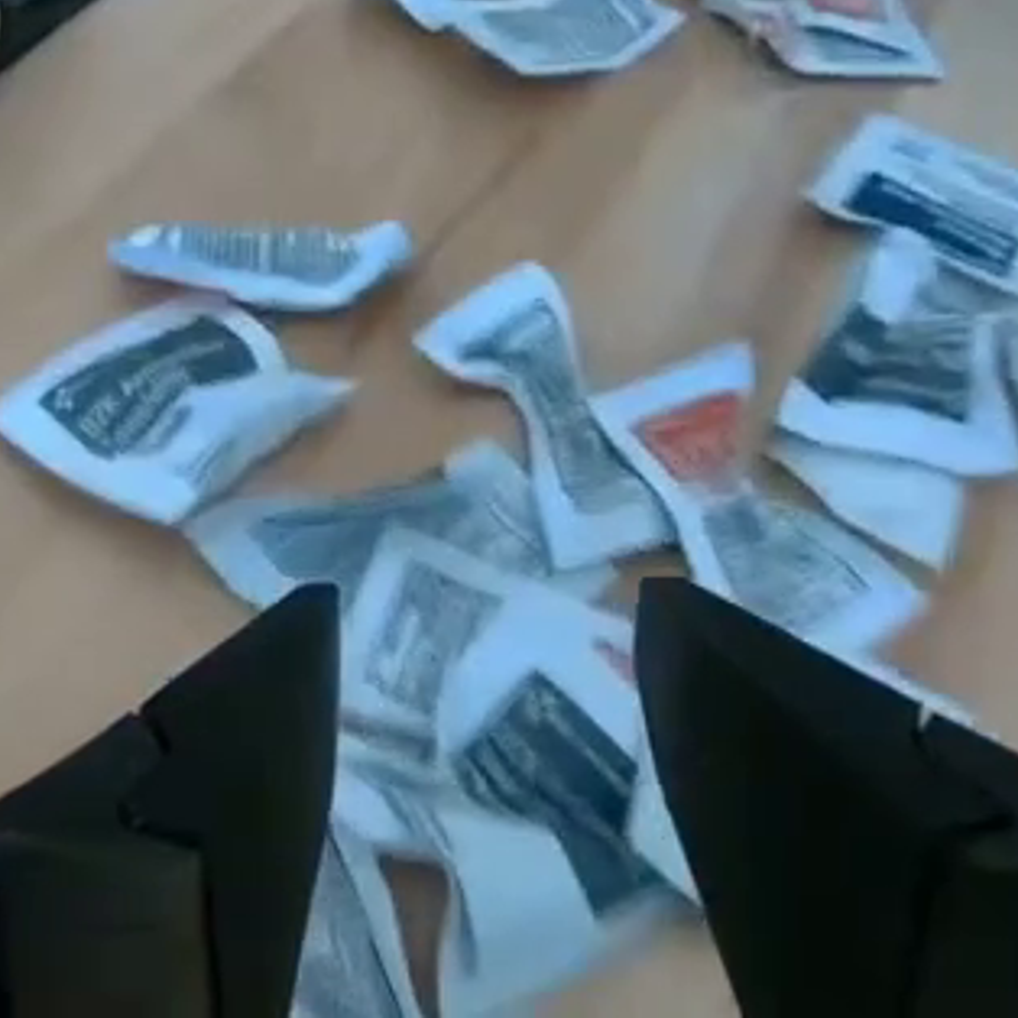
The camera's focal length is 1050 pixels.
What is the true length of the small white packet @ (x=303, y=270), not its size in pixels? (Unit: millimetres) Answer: 54 millimetres
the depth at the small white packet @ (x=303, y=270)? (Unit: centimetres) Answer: 20.6 centimetres
